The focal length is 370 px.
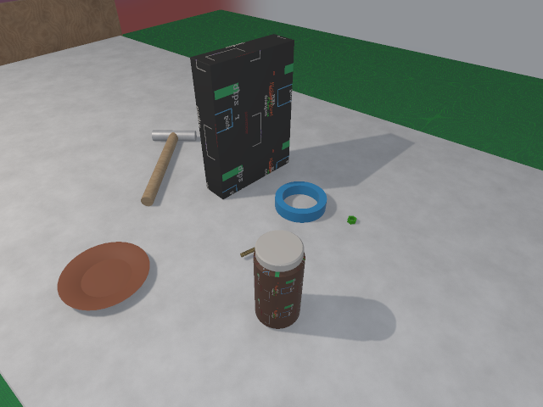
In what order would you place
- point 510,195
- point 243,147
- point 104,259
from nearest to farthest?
point 104,259, point 243,147, point 510,195

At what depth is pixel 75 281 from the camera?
0.60 metres

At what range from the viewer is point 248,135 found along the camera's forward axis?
0.74 metres

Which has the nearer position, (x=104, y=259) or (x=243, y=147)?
(x=104, y=259)

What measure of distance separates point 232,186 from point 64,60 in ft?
3.58

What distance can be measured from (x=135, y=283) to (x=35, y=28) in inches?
52.43

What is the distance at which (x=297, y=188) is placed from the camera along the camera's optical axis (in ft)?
2.57

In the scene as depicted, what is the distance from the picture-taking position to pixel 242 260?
2.125ft

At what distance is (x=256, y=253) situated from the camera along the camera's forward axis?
47.0 cm

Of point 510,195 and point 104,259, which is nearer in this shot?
point 104,259

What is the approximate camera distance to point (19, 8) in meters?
1.35

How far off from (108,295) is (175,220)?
193 mm

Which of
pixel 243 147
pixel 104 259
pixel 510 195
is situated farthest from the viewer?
pixel 510 195

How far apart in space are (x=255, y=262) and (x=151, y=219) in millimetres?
334

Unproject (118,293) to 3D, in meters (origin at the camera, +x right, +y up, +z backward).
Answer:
(-0.242, -0.143, -0.580)

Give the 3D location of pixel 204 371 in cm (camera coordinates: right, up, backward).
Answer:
(-9.0, -22.7, -49.6)

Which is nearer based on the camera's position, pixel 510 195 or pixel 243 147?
pixel 243 147

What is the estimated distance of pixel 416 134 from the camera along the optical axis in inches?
39.37

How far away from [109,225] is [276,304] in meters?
0.40

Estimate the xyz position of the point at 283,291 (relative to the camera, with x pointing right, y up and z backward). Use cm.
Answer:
(1.6, -11.5, -48.3)

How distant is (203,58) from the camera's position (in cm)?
62.3

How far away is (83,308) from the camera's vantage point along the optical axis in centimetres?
55.4

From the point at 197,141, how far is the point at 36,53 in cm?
97.4
